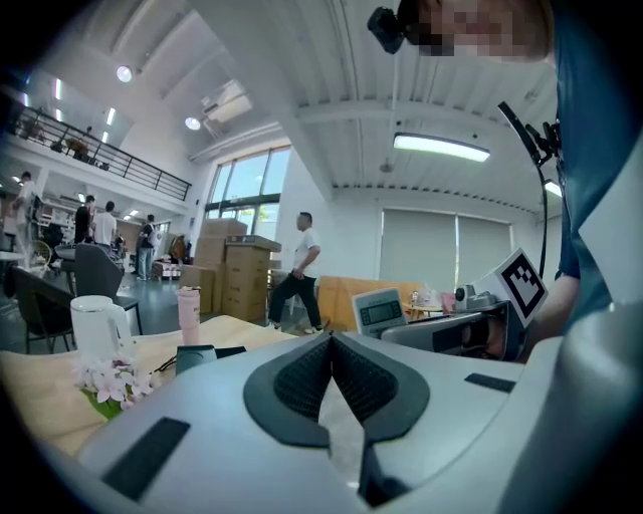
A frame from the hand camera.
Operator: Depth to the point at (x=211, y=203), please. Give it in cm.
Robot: 429.6
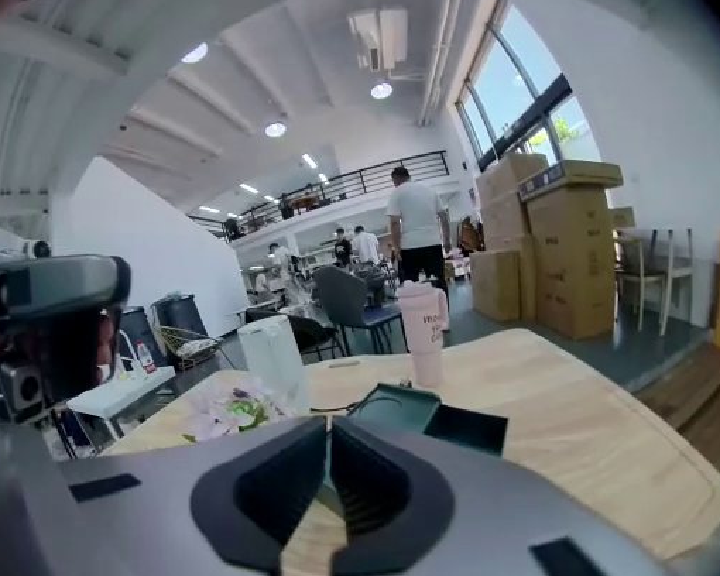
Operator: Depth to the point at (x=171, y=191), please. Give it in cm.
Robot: 463.9
